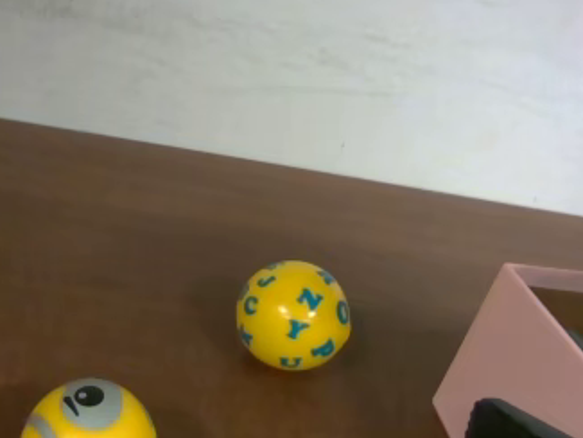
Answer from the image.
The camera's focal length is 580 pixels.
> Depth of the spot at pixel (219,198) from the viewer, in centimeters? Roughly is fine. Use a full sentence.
Seen from the camera, the spot at pixel (219,198) lies at a depth of 53 centimeters.
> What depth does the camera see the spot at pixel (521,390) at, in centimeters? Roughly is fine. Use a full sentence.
The distance from the camera to the spot at pixel (521,390) is 29 centimeters.
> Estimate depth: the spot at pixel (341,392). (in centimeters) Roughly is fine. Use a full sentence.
The camera is separated from the spot at pixel (341,392) by 35 centimeters.
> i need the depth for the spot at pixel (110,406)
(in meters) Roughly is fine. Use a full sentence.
In this image, the depth of the spot at pixel (110,406) is roughly 0.23 meters.
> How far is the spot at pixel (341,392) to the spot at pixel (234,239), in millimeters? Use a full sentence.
The actual distance between the spot at pixel (341,392) and the spot at pixel (234,239) is close to 168 millimeters.
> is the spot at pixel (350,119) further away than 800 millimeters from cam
Nope
